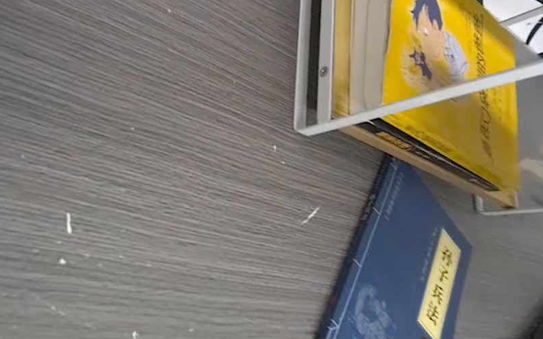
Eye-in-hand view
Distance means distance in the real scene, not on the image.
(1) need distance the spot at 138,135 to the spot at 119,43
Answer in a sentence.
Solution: It's about 5.5 cm.
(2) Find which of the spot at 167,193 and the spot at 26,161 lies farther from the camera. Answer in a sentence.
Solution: The more distant is the spot at 167,193.
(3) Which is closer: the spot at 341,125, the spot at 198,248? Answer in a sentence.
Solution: The spot at 198,248 is in front.
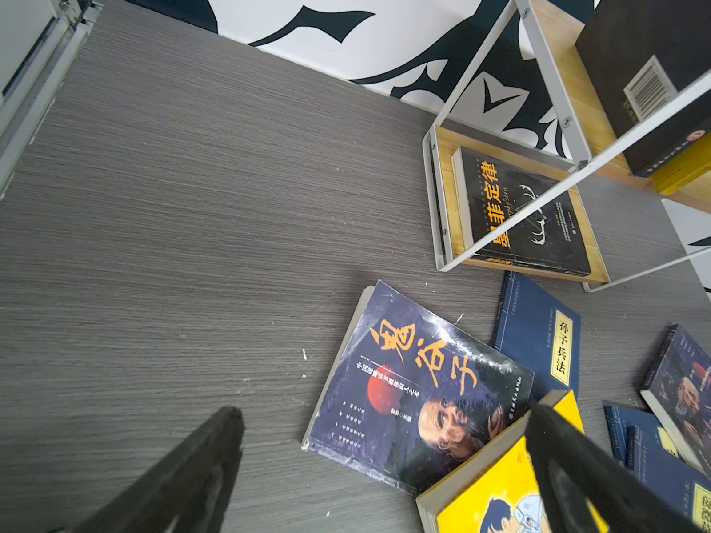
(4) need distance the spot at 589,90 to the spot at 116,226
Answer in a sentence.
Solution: It's about 42.6 cm.
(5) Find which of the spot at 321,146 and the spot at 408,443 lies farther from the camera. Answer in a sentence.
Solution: The more distant is the spot at 321,146.
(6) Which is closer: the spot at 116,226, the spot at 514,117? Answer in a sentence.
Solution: The spot at 116,226 is in front.
